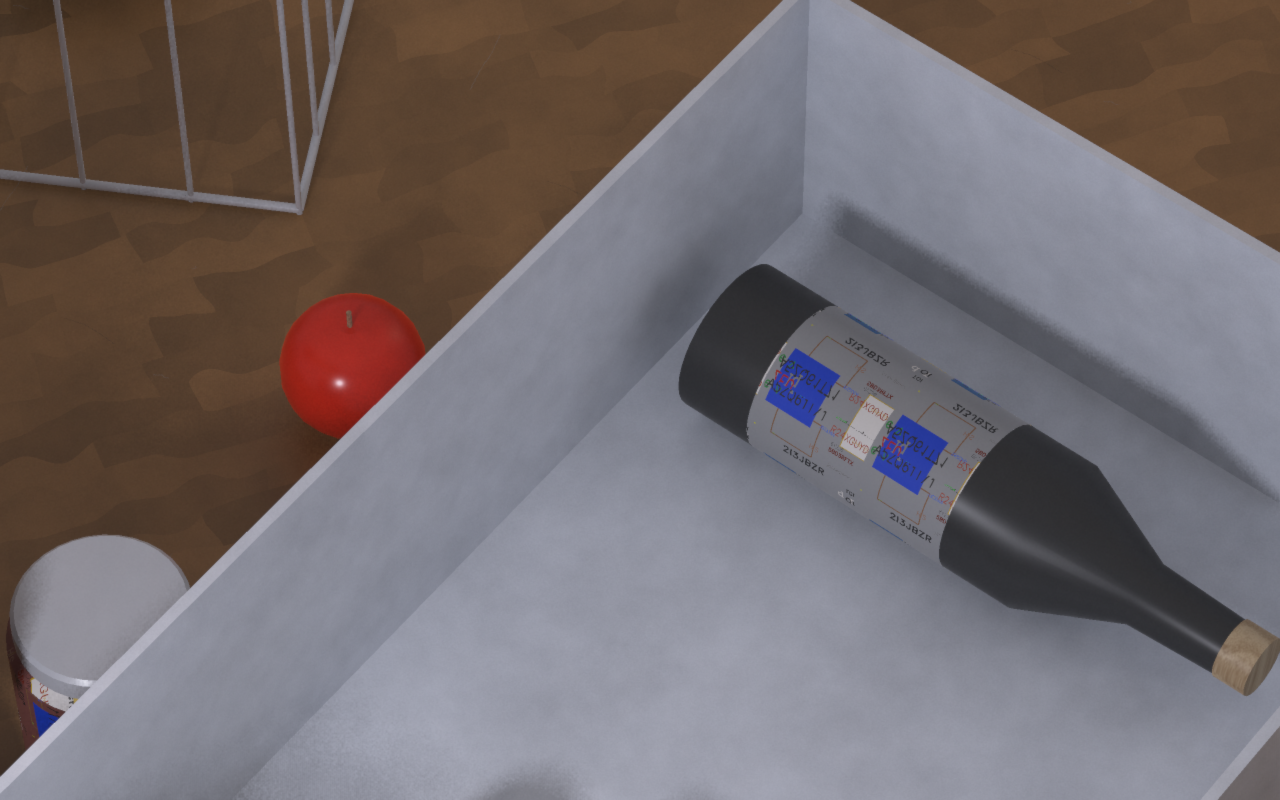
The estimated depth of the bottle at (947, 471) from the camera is two hundred thirty-four centimetres.
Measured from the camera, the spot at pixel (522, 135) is two hundred fifty-five centimetres away.
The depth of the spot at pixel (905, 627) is two hundred thirty-seven centimetres.
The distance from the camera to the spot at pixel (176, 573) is two hundred twenty-seven centimetres.
